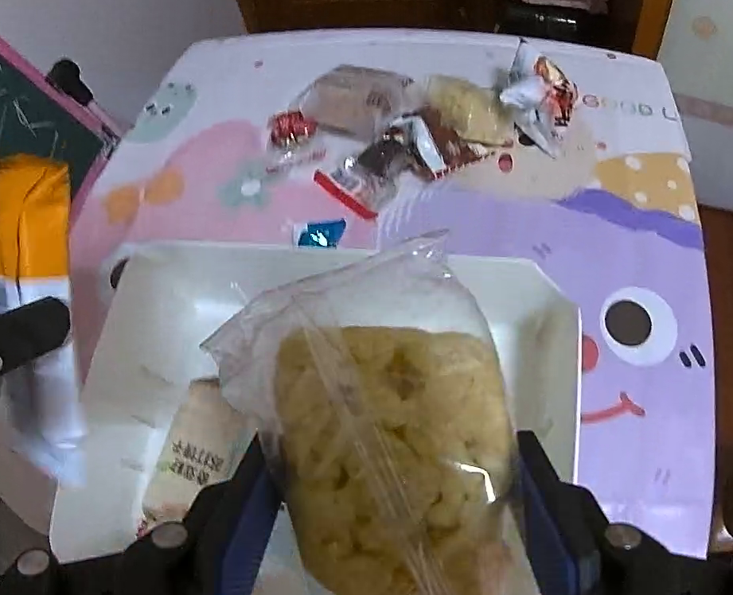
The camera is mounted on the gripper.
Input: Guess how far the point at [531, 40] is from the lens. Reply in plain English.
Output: Depth: 510 mm.
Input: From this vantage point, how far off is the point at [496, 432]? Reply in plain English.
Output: 106 mm.
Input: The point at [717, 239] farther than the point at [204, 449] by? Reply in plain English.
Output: 727 mm behind.
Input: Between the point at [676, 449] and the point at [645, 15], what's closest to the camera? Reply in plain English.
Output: Closer: the point at [676, 449]
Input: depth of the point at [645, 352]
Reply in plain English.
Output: Around 320 mm.
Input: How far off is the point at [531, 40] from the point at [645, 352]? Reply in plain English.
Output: approx 404 mm
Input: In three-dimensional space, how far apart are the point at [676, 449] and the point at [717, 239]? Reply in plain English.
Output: Close to 1094 mm.
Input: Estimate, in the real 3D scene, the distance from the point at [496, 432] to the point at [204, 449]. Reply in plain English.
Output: About 282 mm.
